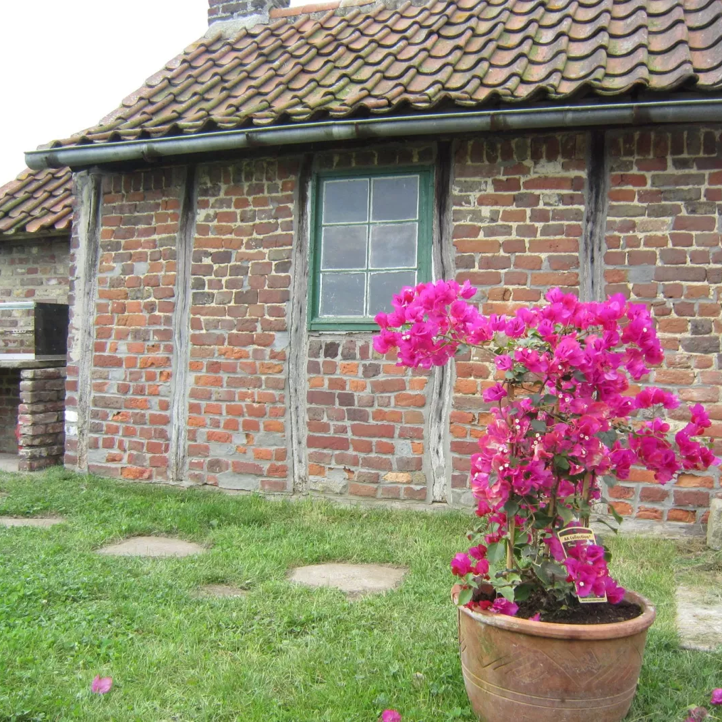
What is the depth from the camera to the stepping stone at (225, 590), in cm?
371.3
